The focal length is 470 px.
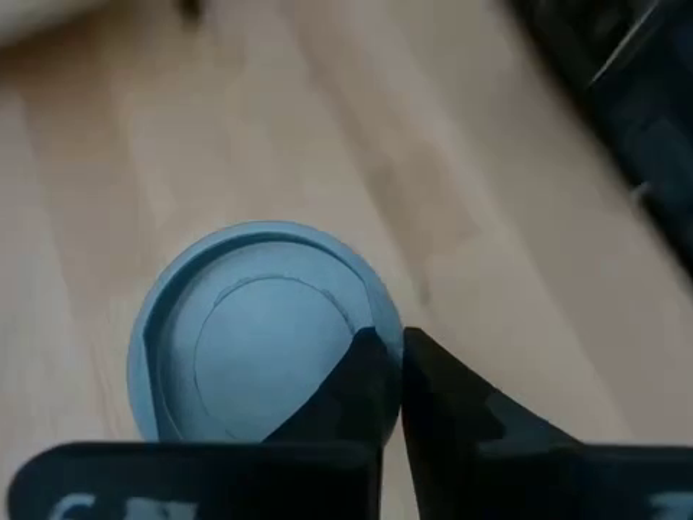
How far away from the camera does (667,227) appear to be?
186 mm

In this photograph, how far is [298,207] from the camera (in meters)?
0.205

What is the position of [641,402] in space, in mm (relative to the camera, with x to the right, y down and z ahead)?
(108, 52, 170)

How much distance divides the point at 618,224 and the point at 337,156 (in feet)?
0.395

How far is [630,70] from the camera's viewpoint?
6.91 inches

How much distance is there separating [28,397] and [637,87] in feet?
0.917

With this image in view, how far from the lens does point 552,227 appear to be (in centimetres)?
19.1

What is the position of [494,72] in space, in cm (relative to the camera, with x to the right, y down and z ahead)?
(6.7, -8.5, 21.3)

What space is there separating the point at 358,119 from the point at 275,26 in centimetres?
6.9

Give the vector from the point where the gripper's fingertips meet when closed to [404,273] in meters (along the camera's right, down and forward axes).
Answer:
(0.014, -0.015, 0.082)

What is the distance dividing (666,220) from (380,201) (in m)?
0.115

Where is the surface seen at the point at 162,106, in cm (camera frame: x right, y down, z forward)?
(-9.0, -7.5, 22.8)

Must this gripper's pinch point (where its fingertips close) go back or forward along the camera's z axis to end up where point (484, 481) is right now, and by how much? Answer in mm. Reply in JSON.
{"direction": "back", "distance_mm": 55}

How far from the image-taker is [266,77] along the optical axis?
0.225 m

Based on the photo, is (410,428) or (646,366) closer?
(410,428)

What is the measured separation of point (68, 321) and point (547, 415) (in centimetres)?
20.1

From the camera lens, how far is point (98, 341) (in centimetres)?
19.9

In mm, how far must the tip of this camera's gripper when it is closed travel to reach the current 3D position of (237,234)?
44

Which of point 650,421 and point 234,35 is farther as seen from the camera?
point 234,35

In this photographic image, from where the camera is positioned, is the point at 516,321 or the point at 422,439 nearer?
the point at 422,439

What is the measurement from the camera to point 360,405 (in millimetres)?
68

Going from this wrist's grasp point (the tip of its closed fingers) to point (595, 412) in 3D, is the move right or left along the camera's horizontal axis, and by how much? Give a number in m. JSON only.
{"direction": "right", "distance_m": 0.082}

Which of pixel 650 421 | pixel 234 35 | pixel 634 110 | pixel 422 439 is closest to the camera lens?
pixel 422 439

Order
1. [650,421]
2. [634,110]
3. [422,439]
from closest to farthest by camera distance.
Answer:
[422,439] → [650,421] → [634,110]

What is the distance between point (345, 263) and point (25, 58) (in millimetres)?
245

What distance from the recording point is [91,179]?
221 millimetres

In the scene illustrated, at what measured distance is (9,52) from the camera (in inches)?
9.80
